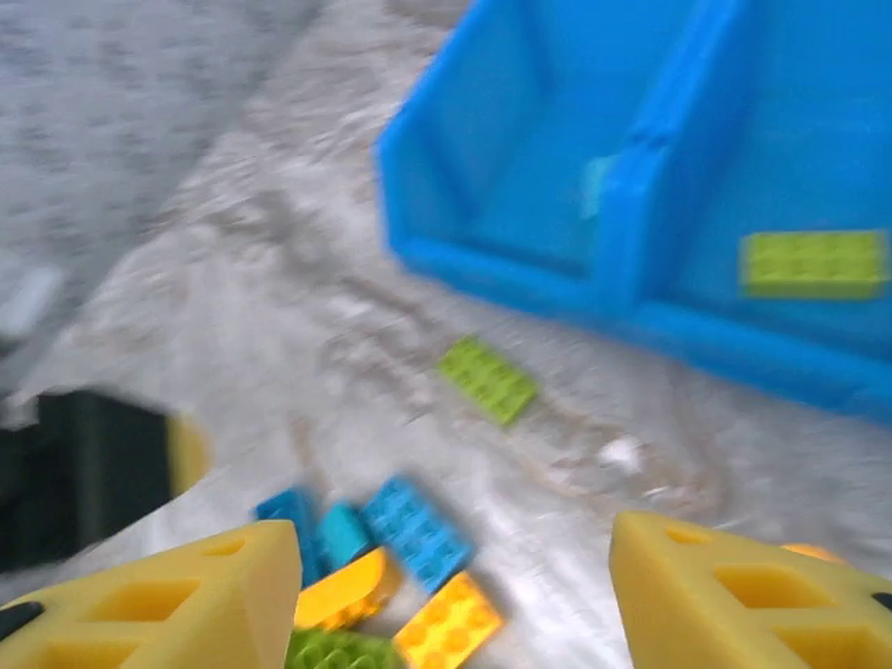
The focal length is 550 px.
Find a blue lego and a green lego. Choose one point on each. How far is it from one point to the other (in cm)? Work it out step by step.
Blue lego: pixel (404, 521), depth ≈ 30.5 cm
Green lego: pixel (499, 389), depth ≈ 33.3 cm
Offset across the image ≈ 9.1 cm
Depth offset = 33.3 - 30.5 = 2.8 cm
Distance = √(offset across the image² + depth offset²) = √(9.1² + 2.8²) = 9.5 cm
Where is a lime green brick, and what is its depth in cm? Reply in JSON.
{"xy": [314, 648], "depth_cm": 28.6}
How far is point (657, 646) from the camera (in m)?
0.075
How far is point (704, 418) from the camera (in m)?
0.292
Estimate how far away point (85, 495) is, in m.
0.196
